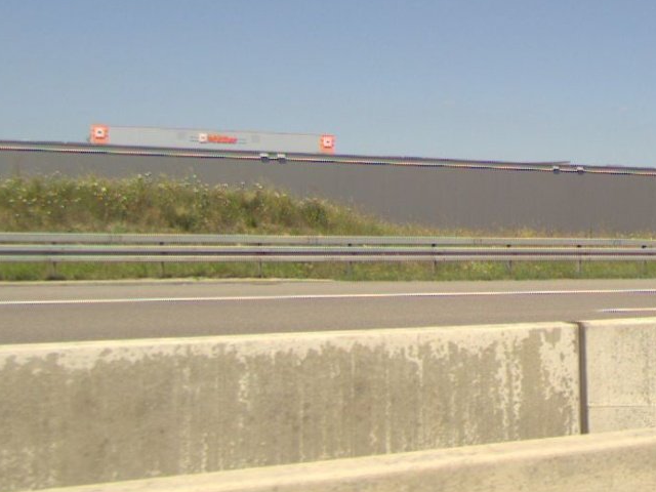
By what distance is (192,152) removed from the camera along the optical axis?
6500cm

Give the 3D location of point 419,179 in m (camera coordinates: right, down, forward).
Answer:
(6.44, -4.45, 70.42)

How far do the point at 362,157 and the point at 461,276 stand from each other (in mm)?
47842

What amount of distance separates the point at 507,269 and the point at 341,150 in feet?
148

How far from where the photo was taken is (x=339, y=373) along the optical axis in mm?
5095

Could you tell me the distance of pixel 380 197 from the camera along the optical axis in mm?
69544

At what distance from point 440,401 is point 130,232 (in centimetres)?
1662

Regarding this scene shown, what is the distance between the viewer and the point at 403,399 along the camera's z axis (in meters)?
5.21

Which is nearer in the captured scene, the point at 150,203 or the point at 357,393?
the point at 357,393

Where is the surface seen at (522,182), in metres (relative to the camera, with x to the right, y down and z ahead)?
(14.25, -4.42, 73.20)

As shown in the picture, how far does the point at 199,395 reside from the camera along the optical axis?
4.88 meters

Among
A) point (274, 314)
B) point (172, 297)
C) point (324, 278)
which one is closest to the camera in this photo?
point (274, 314)

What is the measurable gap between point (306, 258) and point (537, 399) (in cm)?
1796

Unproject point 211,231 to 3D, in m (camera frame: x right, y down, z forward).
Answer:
(-2.30, -0.30, 21.79)

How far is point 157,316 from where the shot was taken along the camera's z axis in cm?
1323

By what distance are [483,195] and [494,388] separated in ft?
222

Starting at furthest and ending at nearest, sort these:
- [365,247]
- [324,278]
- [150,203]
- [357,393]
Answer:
[150,203] → [365,247] → [324,278] → [357,393]

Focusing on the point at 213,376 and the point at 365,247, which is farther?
the point at 365,247

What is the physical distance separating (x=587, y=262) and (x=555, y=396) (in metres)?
22.0

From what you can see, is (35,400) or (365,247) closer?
(35,400)

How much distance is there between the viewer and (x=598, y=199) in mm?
75607

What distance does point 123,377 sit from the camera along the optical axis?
4772mm

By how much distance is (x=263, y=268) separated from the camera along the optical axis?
2261cm
